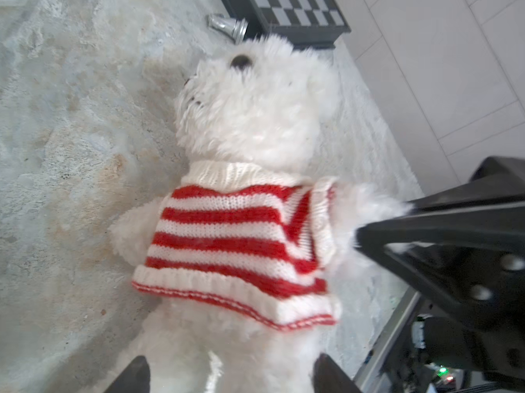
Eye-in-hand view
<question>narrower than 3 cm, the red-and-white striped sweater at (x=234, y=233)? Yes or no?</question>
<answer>No.</answer>
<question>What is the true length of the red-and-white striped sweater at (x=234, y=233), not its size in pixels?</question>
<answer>Approximately 10.9 cm.</answer>
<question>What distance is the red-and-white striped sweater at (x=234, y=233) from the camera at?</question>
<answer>Approximately 14.9 cm.</answer>
